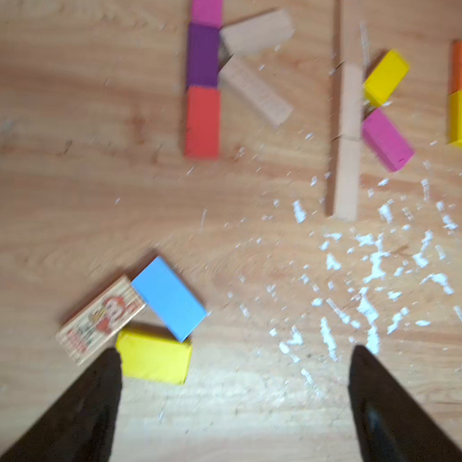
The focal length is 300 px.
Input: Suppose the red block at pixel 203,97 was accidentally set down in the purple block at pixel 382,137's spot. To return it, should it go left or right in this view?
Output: left
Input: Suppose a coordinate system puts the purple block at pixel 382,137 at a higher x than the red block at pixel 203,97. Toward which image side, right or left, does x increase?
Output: right
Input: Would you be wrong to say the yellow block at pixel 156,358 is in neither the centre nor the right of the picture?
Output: no
